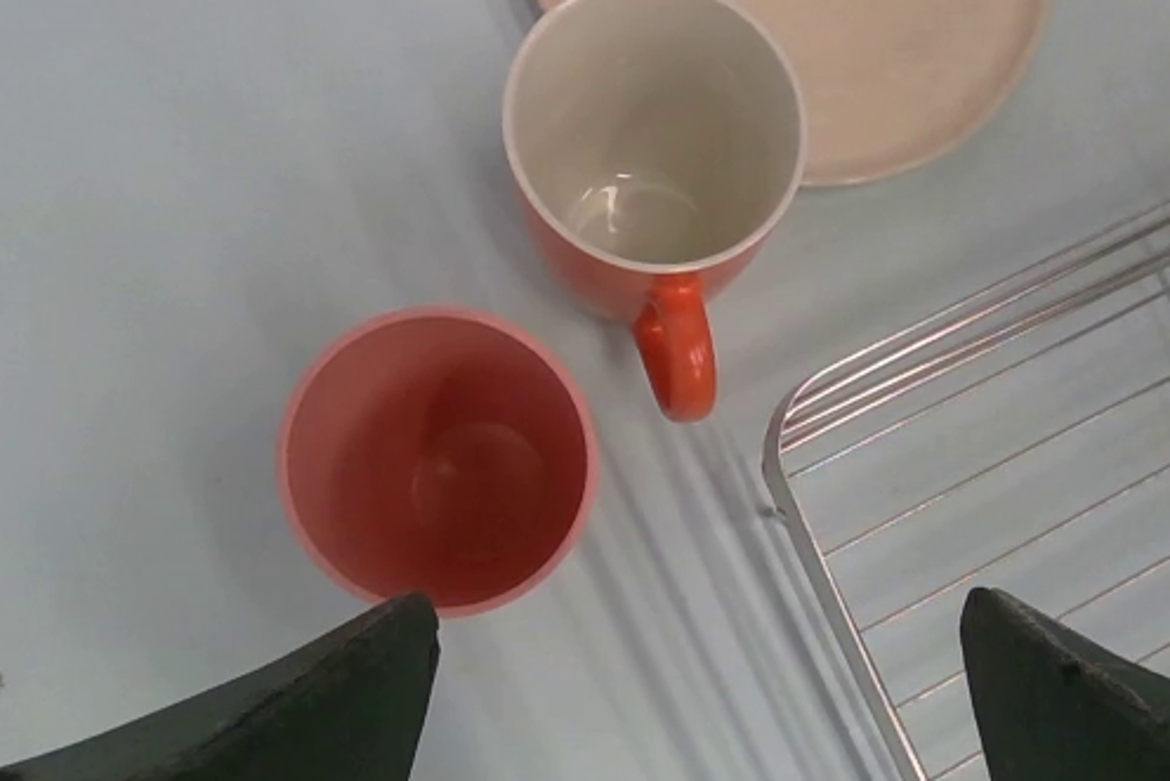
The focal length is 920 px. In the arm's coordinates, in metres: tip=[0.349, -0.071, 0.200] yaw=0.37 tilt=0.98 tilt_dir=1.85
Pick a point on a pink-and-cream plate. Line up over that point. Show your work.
Pink-and-cream plate: at (904, 29)
Going straight down, the gripper lands at: (636, 606)
Gap right in the image ≈ 0.105 m
Gap up in the image ≈ 0.224 m
Image right, in the arm's axes = (cos(yaw), sin(yaw)) = (cos(0.37), sin(0.37)) = (0.932, 0.362)
Image up, in the arm's axes = (-sin(yaw), cos(yaw)) = (-0.362, 0.932)
Move = gap right · image right + gap up · image up = 0.105 · (0.932, 0.362) + 0.224 · (-0.362, 0.932) = (0.017, 0.247) m
Target = tip + move = (0.349, -0.071) + (0.017, 0.247) = (0.366, 0.176) m
Distance to move = √(0.017² + 0.247²) = 0.248 m
Lined up to begin with (within 0.02 m)? 0.248 ≥ 0.02, so no
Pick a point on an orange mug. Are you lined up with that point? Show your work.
Orange mug: at (654, 104)
Going straight down, the gripper lands at: (636, 606)
Gap right in the image ≈ 0.003 m
Gap up in the image ≈ 0.163 m
Image right, in the arm's axes = (cos(yaw), sin(yaw)) = (cos(0.37), sin(0.37)) = (0.932, 0.362)
Image up, in the arm's axes = (-sin(yaw), cos(yaw)) = (-0.362, 0.932)
Move = gap right · image right + gap up · image up = 0.003 · (0.932, 0.362) + 0.163 · (-0.362, 0.932) = (-0.056, 0.153) m
Target = tip + move = (0.349, -0.071) + (-0.056, 0.153) = (0.293, 0.082) m
Distance to move = √((-0.056)² + 0.153²) = 0.163 m
Lined up (within 0.02 m)? 0.163 ≥ 0.02, so no
